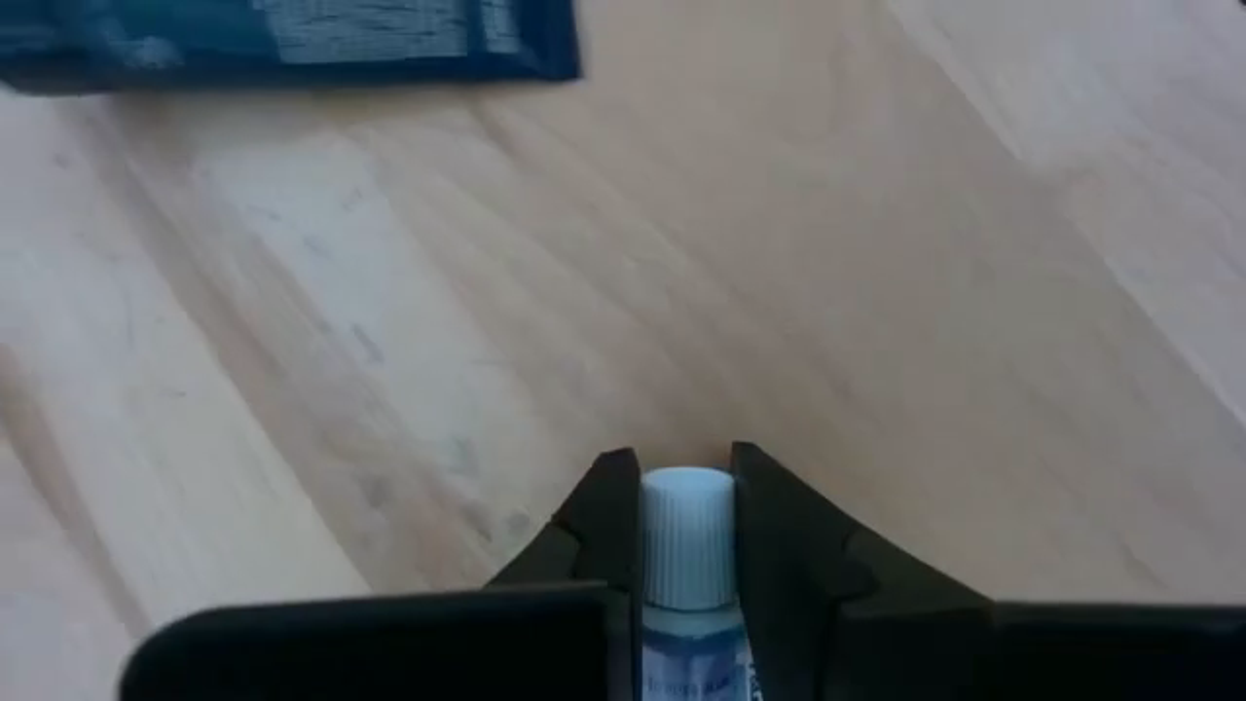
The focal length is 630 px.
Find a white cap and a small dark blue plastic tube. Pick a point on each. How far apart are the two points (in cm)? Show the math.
White cap: at (690, 493), depth ≈ 8.9 cm
Small dark blue plastic tube: at (80, 45), depth ≈ 9.5 cm
Difference across the image ≈ 11.4 cm
Depth difference = 9.5 − 8.9 = 0.6 cm
Distance = √(difference across the image² + depth difference²) = √(11.4² + 0.6²) = 11.4 cm
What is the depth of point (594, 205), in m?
0.109
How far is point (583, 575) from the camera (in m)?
0.064
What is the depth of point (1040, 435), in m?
0.098
